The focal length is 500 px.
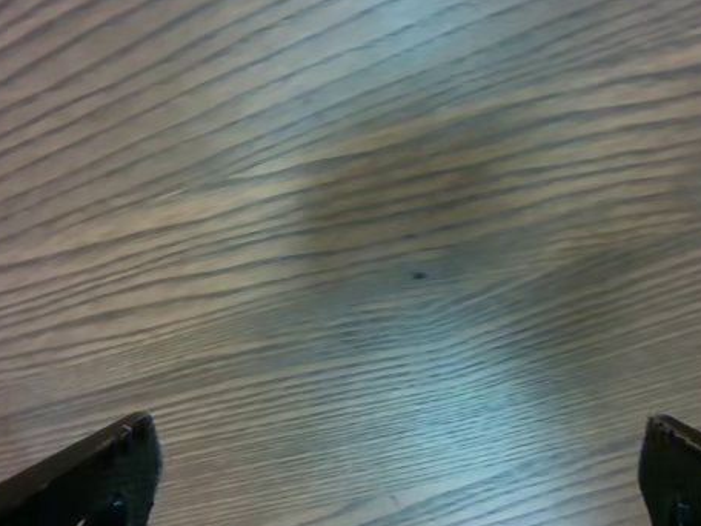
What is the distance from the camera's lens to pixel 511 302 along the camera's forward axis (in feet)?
0.668

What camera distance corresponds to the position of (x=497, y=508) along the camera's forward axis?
0.235 meters

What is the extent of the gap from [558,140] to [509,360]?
0.094 m

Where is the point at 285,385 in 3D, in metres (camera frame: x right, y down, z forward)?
(-0.029, 0.055, 0.228)

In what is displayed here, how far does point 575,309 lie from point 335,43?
0.142m

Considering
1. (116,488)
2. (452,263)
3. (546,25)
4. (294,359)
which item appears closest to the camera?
(116,488)

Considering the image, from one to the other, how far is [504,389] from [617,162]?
0.349 ft

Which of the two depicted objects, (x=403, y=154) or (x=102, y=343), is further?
(x=102, y=343)

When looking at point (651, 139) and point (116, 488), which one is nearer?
point (116, 488)

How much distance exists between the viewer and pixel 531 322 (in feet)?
0.673

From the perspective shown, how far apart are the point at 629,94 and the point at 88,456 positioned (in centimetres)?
19.5

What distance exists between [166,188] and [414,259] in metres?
0.104

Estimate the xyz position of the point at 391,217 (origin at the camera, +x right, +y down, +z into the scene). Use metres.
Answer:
(0.017, -0.018, 0.200)

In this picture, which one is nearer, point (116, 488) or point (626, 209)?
point (116, 488)

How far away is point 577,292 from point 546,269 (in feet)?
0.055

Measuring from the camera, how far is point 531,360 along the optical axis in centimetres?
21.0

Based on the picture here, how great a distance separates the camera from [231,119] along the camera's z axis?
197 mm

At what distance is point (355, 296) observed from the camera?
0.211m

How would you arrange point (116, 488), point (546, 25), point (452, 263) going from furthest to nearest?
1. point (452, 263)
2. point (546, 25)
3. point (116, 488)

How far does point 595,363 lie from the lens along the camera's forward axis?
20.7cm

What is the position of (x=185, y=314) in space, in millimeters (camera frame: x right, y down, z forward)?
(-71, 22, 224)

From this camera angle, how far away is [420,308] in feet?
0.687

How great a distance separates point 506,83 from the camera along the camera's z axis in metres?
0.179
